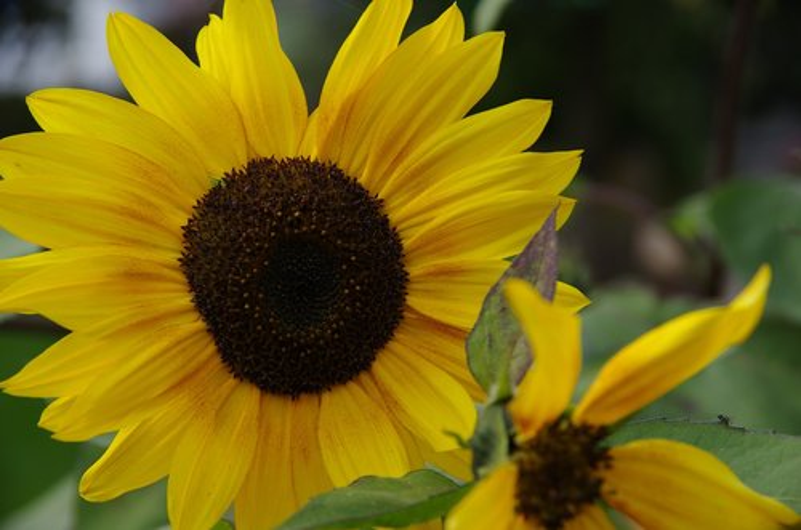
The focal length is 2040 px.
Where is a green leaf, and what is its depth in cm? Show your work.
Position in the image: (500, 322)
Edge pixels: (484, 389), (553, 213)
Size in pixels = √((553 − 484)² + (389 − 213)²) = 189 px
True size ≈ 5.0 cm
Distance = focal length × true size ÷ size in pixels = 2040 × 5.0 ÷ 189 = 54.0 cm
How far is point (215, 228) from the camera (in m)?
0.655
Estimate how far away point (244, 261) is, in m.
0.660
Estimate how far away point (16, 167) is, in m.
0.617
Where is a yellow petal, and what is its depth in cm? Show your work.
Position in the image: (670, 354)
Edge pixels: (575, 418), (769, 282)
Size in pixels = √((769 − 575)² + (418 − 282)²) = 237 px
True size ≈ 5.8 cm
Distance = focal length × true size ÷ size in pixels = 2040 × 5.8 ÷ 237 = 49.9 cm
